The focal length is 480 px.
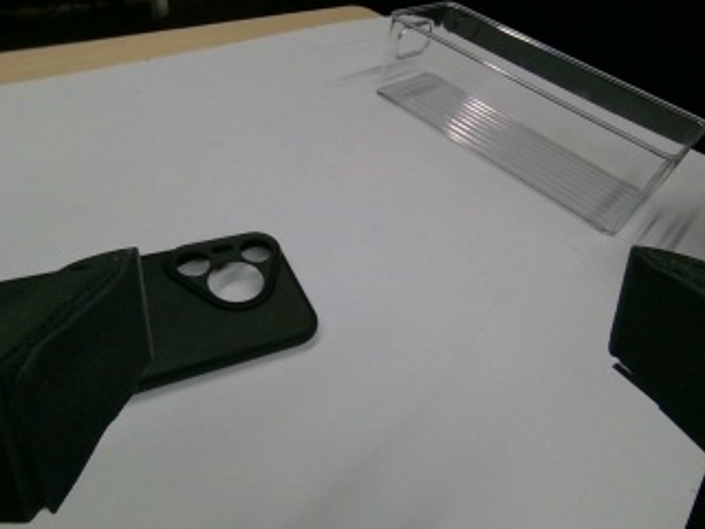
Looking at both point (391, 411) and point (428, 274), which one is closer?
point (391, 411)

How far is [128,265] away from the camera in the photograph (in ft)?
0.26

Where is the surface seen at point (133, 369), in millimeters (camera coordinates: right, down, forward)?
(-37, 18, 80)

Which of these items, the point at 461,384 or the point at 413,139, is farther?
the point at 413,139

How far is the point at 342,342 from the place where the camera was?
0.25m

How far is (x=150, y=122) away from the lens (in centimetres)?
35.9

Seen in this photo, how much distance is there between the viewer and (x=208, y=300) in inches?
9.42

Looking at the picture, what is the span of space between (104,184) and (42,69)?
0.668 ft

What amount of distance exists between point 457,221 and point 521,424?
15.4 centimetres

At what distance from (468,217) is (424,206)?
0.03 meters

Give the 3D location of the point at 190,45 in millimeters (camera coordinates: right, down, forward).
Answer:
(-164, -222, 482)

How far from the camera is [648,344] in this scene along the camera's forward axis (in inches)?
3.24

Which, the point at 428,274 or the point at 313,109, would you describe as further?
the point at 313,109

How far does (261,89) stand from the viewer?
427 millimetres

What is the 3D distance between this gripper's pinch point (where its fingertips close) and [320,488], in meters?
0.12

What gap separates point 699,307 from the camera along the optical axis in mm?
74

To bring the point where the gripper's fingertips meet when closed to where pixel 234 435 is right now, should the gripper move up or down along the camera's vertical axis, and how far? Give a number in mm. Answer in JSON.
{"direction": "down", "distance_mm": 66}

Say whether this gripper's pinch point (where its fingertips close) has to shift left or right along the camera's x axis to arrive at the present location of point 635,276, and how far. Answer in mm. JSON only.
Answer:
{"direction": "right", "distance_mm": 41}

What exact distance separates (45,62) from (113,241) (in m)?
0.27

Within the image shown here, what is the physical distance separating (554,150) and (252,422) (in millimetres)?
380

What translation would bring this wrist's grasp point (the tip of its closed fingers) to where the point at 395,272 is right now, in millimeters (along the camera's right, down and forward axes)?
(17, -3, 183)

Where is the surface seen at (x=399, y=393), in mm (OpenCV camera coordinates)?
(23, 64, 237)

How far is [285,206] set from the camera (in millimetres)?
320

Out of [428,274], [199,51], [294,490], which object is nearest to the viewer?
[294,490]

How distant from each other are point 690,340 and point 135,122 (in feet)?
1.22

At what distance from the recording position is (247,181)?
331 millimetres

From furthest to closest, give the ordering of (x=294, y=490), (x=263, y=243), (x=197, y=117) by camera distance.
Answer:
(x=197, y=117)
(x=263, y=243)
(x=294, y=490)
